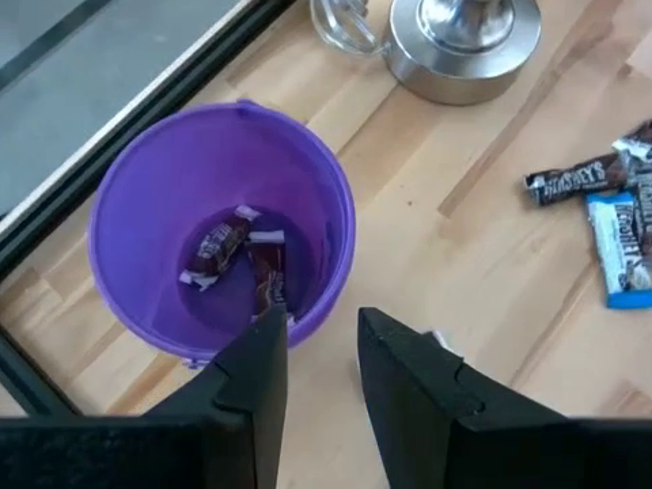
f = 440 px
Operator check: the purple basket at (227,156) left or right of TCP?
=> Left.
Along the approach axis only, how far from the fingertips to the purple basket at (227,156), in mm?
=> 209 mm.
